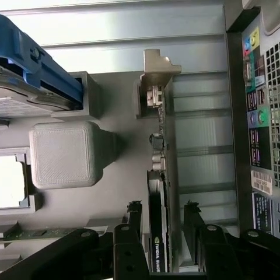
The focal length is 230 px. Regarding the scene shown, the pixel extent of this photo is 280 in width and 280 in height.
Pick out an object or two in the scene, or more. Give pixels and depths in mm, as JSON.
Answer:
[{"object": "blue-handled drive carrier", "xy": [20, 52], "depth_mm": 95}, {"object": "gpu", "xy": [157, 175], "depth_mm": 168}, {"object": "grey block", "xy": [61, 153], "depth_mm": 98}]

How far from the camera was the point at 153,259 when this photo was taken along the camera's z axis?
16.5 cm

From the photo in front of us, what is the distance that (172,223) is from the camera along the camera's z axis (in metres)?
0.24

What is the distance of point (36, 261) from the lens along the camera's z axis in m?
0.08

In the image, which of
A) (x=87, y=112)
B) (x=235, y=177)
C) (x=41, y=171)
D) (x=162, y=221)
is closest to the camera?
(x=41, y=171)

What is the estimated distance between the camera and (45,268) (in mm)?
77

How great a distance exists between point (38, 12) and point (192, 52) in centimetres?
16.8

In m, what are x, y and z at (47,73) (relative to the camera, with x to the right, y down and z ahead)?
(-0.052, -0.037, 0.131)

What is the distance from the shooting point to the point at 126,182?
0.784 ft

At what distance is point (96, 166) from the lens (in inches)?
4.02

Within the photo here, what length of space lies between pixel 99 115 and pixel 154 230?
0.12m

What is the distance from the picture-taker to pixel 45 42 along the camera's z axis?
0.809 feet

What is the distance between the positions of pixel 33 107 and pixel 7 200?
11.4cm

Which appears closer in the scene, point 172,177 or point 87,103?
point 87,103

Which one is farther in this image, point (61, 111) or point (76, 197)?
point (76, 197)

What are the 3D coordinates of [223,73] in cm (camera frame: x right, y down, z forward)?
(8.8, -7.1, 23.9)

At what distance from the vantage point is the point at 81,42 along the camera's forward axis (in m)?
0.24

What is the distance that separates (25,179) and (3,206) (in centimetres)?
3.3
